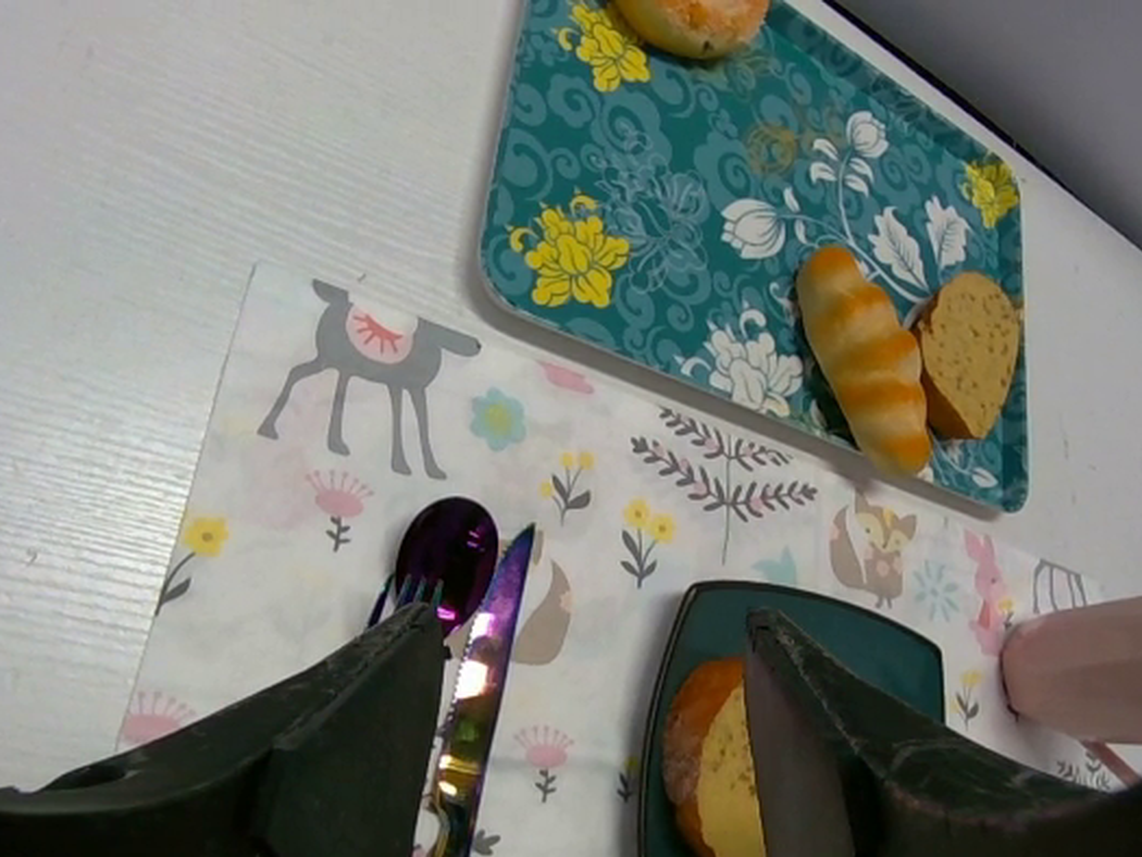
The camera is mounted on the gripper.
Question: How long does the croissant measure from end to end?
Answer: roughly 12.8 centimetres

Question: What width must the gripper clear to close on the croissant?
Answer: roughly 5.1 centimetres

Question: Give me the depth of the tray at pixel (664, 194).
Answer: roughly 43.7 centimetres

